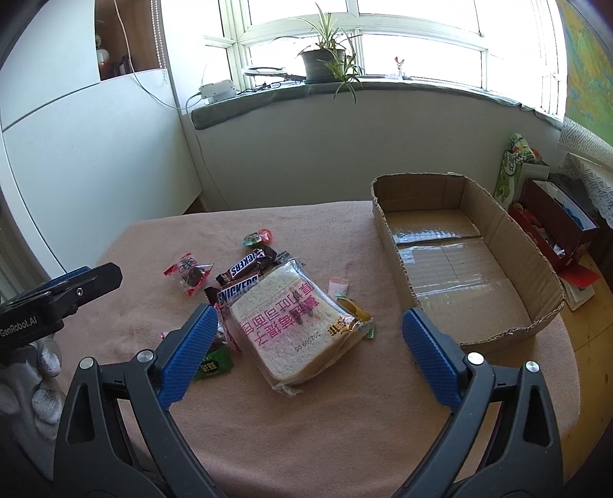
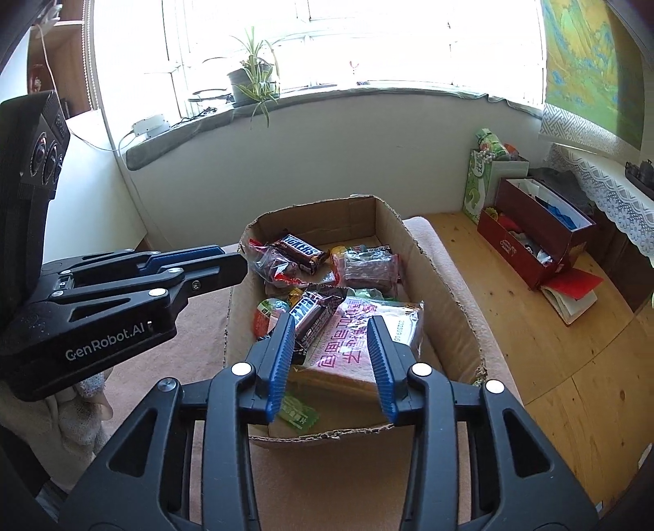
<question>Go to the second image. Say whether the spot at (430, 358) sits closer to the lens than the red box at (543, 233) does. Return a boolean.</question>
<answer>True</answer>
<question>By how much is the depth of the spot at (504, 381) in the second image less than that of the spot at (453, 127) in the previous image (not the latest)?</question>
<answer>44.7 cm</answer>
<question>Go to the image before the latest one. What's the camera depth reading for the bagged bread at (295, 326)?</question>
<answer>About 18.2 cm</answer>
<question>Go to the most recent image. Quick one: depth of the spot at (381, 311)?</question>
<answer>About 19.7 cm</answer>
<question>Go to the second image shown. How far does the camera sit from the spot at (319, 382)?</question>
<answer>About 16.4 cm</answer>
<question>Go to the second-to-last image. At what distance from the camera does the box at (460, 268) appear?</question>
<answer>About 24.5 cm</answer>
